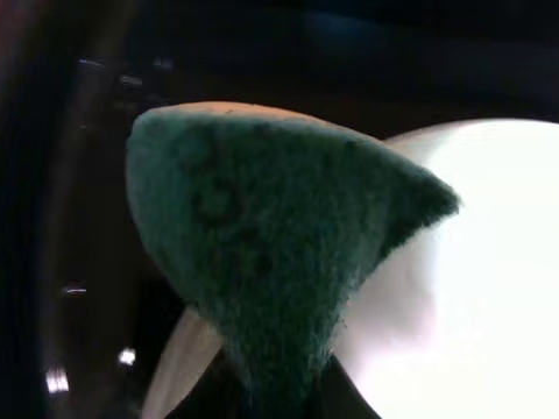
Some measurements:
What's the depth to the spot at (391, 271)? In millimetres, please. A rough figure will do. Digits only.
107

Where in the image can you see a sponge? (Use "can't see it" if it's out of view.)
(273, 243)

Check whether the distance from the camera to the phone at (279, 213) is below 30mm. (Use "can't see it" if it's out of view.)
can't see it

